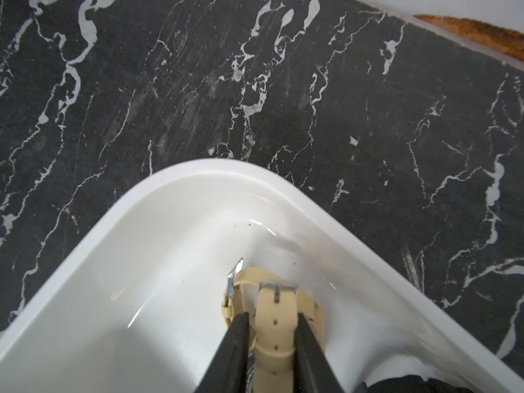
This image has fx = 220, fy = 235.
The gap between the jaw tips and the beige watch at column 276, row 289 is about 0.9 inches.
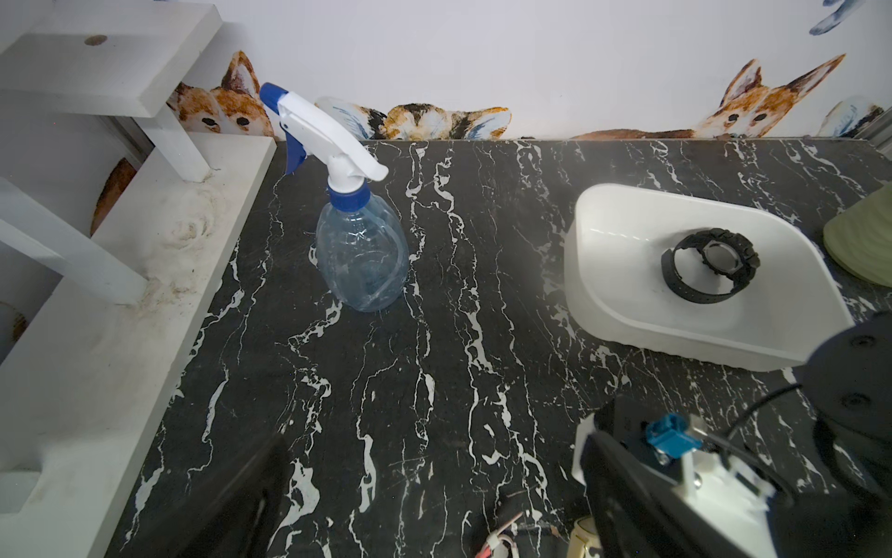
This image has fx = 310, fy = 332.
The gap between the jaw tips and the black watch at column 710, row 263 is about 15.5 inches.
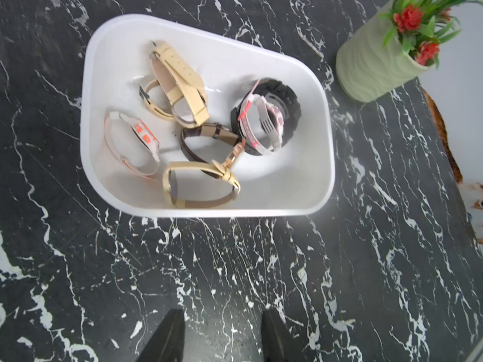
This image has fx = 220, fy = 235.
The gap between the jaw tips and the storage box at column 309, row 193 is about 7.5 inches.
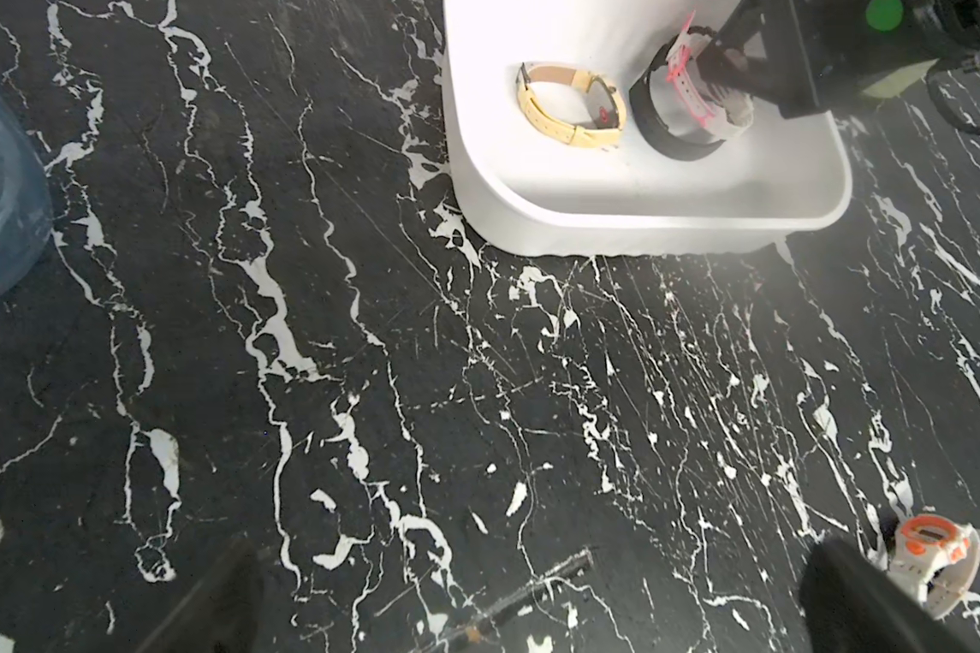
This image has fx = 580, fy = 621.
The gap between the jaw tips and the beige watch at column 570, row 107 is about 11.9 inches.
